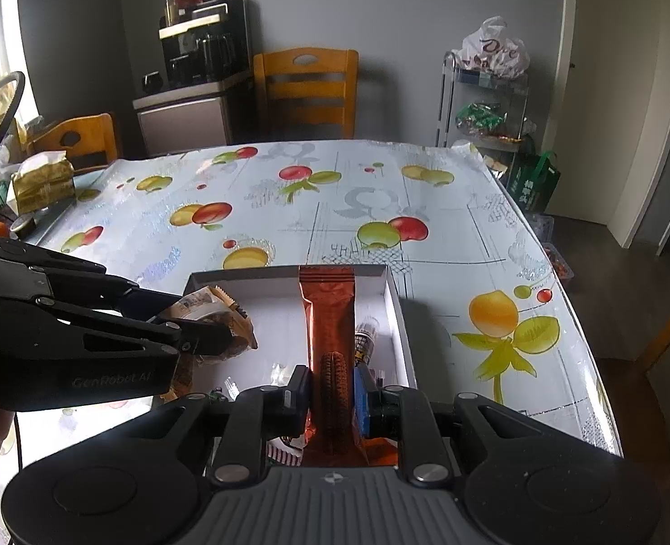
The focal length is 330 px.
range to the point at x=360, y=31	1134 mm
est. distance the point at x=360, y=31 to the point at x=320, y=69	247 mm
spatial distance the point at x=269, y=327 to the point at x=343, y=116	1203 mm
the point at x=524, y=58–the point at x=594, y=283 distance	1157 mm
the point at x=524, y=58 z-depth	923 mm
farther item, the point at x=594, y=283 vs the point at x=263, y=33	the point at x=594, y=283
